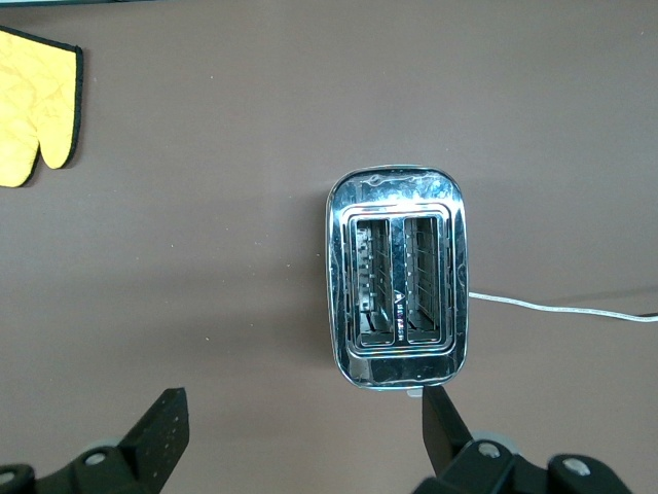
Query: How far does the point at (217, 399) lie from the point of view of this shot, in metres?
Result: 0.632
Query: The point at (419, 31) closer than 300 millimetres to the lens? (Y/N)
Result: N
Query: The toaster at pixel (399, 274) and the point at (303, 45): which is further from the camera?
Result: point at (303, 45)
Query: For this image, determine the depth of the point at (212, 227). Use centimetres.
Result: 61.2
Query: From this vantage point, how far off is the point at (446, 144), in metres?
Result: 0.604
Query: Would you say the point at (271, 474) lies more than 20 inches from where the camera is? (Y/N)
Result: Y
